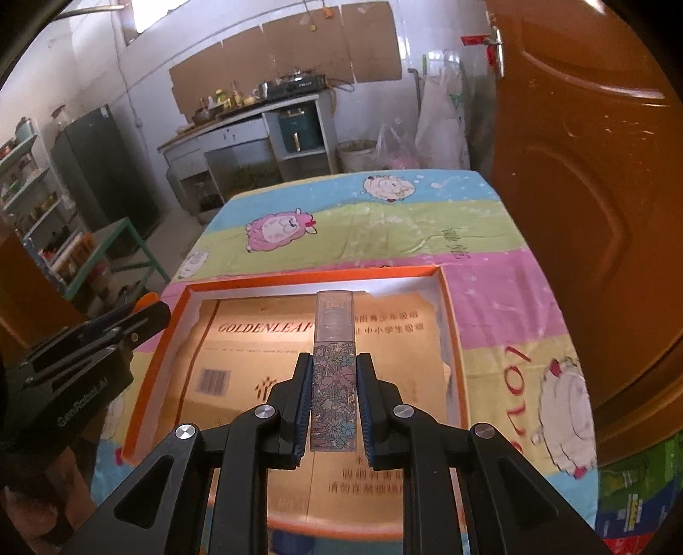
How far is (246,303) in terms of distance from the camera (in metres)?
0.297

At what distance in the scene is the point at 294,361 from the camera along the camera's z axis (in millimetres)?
235

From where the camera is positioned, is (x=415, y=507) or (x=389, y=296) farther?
(x=389, y=296)

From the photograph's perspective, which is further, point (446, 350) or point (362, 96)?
point (362, 96)

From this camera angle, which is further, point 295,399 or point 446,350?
point 446,350

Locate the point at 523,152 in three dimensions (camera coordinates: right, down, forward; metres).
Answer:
(0.537, -0.403, 0.536)

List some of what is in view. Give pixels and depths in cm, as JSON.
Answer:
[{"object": "slim bottle", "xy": [333, 375], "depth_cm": 10.8}]

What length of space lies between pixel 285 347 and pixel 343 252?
0.144 metres

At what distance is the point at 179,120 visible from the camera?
1.629 metres

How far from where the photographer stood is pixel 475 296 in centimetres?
24.8

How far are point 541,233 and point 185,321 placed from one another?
0.809 meters

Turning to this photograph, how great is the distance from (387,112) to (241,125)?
38.94 inches

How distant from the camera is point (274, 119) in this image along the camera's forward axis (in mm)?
1307

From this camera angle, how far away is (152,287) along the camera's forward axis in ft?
4.885

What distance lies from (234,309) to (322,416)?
229mm

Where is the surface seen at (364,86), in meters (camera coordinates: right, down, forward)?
(0.192, -1.405, 1.396)

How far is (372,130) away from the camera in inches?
63.76

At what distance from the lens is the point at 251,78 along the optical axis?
1.397 meters
